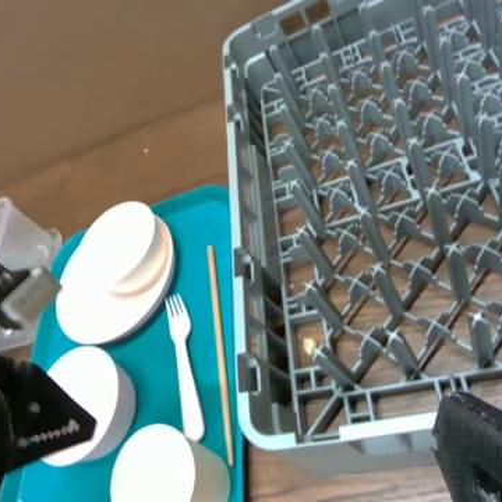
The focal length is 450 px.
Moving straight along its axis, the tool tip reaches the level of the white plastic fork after 35 centimeters.
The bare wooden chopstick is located 42 centimeters from the end effector's fingertips.
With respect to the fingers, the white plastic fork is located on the left.
